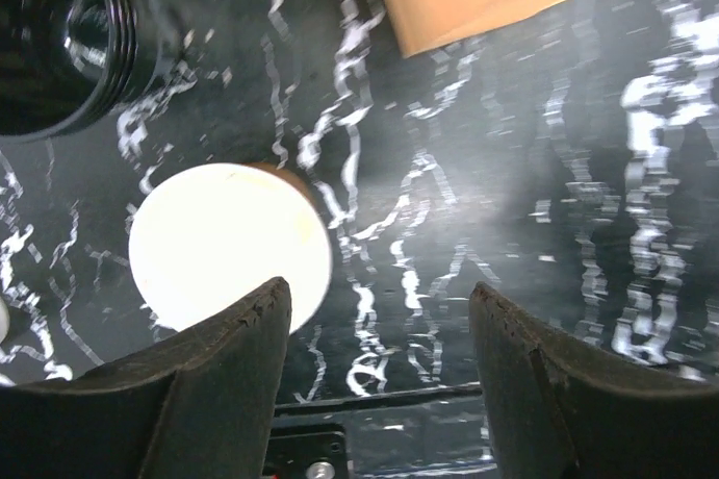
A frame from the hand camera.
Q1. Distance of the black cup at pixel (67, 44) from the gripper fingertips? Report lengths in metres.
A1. About 0.220 m

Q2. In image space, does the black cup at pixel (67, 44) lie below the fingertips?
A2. No

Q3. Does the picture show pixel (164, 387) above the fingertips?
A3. No

